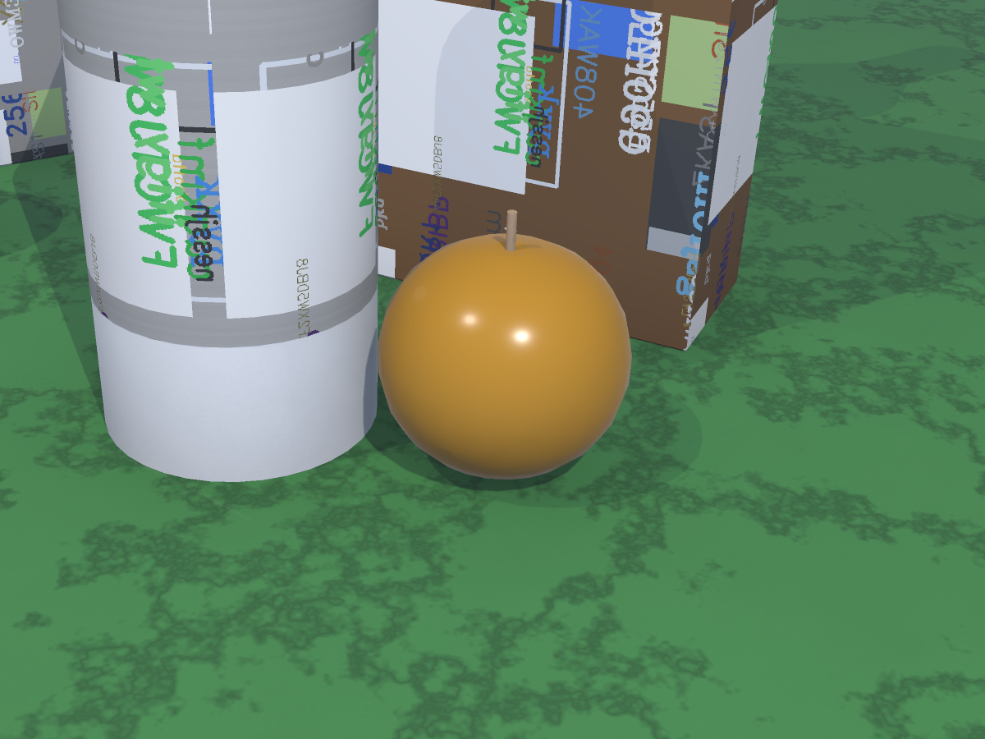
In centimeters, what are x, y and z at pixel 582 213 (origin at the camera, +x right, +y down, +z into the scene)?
(2.8, -4.8, 41.9)

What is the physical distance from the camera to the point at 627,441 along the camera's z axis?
1.242ft

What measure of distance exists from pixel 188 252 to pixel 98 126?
3.5 cm

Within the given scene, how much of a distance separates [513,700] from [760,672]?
0.06 metres

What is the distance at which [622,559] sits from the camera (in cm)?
33.2

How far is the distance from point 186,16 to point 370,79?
52mm

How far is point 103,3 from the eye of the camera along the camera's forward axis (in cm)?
29.7

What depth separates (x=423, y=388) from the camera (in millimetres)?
330

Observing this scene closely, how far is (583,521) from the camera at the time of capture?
1.130 ft

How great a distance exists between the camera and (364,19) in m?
0.32

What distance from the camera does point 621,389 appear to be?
1.128 feet

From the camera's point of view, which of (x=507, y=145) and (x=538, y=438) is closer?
(x=538, y=438)

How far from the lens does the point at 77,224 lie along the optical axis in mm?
489

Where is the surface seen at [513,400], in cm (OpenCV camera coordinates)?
(0.5, 0.7, 32.4)

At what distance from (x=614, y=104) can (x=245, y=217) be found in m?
0.13

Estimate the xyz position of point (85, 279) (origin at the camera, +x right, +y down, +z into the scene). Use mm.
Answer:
(-135, -30, 451)

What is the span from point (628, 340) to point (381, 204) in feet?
0.44

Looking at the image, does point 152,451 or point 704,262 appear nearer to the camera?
point 152,451

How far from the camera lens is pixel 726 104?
39.4cm

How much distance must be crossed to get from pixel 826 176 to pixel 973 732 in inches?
12.68

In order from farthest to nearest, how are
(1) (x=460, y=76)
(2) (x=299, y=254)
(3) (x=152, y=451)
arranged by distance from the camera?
1. (1) (x=460, y=76)
2. (3) (x=152, y=451)
3. (2) (x=299, y=254)

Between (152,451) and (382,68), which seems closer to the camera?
(152,451)

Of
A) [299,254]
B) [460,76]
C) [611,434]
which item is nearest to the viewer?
[299,254]
